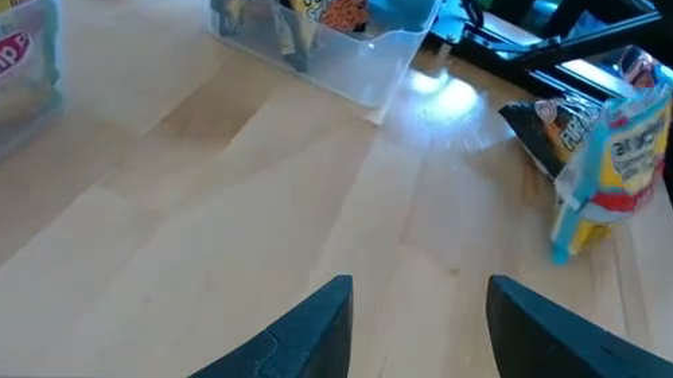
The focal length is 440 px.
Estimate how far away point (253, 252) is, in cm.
26.6
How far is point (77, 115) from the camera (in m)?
0.283
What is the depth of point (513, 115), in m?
0.428
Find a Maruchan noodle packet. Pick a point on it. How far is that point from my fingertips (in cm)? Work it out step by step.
Where the fingertips would meet: pixel (418, 292), depth: about 11.0 cm
Maruchan noodle packet: pixel (606, 182), depth: about 31.6 cm
Forward = object depth - fingertip depth = 31.6 - 11.0 = 20.6 cm
Right of the fingertips: about 15.6 cm
Down from the fingertips: about -4.3 cm
Distance = sqrt(forward^2 + right^2 + down^2) = sqrt(20.6^2 + 15.6^2 + (-4.3)^2) = 26.2 cm
